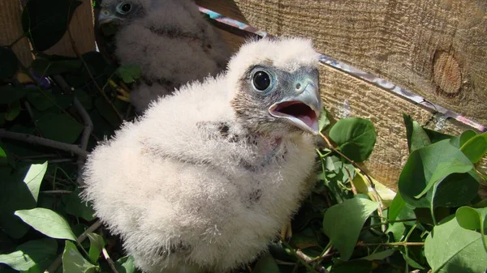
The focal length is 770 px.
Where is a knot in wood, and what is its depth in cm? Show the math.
Pixel: (446, 74)
Opposite edges: (441, 51), (452, 95)
Size in pixels = √((452 − 441)² + (95 − 51)²) = 45 px
Actual size ≈ 2.9 cm
Depth = focal length × actual size / size in pixels = 770 × 2.9 / 45 = 49.6 cm
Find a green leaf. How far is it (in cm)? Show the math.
Pixel: (425, 172)
Opposite edges: (401, 172), (478, 184)
Size in pixels = √((478 − 401)² + (184 − 172)²) = 78 px
Actual size ≈ 4.6 cm
Depth = focal length × actual size / size in pixels = 770 × 4.6 / 78 = 45.4 cm
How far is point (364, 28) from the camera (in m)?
0.526
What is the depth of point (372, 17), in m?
0.517
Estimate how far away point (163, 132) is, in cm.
47.2
